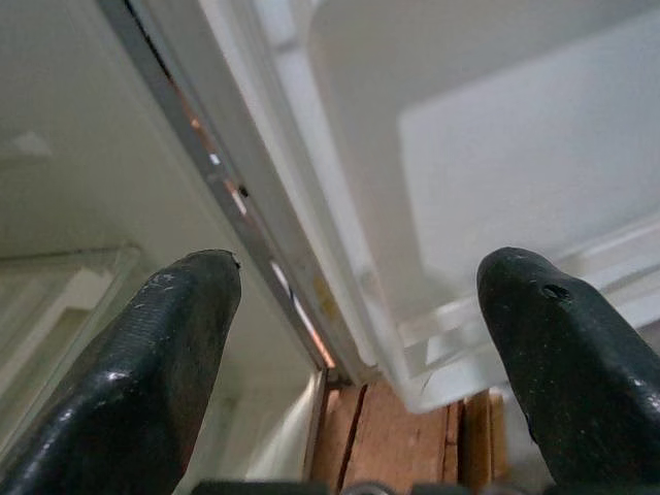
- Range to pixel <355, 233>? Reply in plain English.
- The z-distance from the camera to pixel <355, 233> is 22.0 centimeters.
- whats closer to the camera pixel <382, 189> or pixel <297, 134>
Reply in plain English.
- Between pixel <382, 189> and pixel <297, 134>, the lens is nearest to pixel <297, 134>.
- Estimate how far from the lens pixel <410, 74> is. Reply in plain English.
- Seen from the camera, pixel <410, 74> lies at a depth of 25.5 centimeters.
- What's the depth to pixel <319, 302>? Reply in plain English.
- The camera sees pixel <319, 302> at a depth of 36.4 centimeters.
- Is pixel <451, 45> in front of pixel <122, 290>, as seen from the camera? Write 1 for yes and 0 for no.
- 1
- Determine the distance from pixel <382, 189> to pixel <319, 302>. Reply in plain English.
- The distance from pixel <382, 189> to pixel <319, 302> is 11.6 centimeters.
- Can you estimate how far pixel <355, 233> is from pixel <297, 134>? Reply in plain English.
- As the crow flies, pixel <297, 134> to pixel <355, 233> is 6.2 centimeters.
